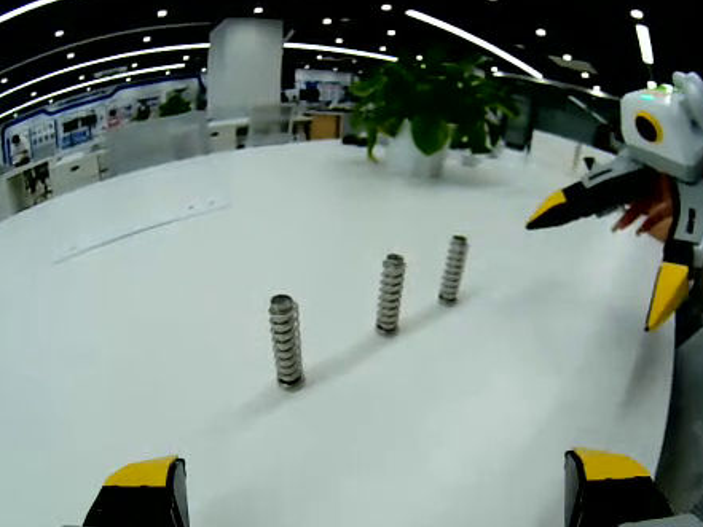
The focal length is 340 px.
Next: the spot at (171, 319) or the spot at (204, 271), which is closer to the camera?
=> The spot at (171, 319)
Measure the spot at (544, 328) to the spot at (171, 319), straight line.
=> Roughly 310 mm
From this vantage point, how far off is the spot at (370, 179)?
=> Roughly 678 mm
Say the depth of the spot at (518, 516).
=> Roughly 113 mm
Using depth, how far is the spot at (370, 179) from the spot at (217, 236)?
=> Roughly 376 mm
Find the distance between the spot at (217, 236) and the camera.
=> Roughly 392 mm
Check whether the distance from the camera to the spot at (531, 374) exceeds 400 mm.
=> No
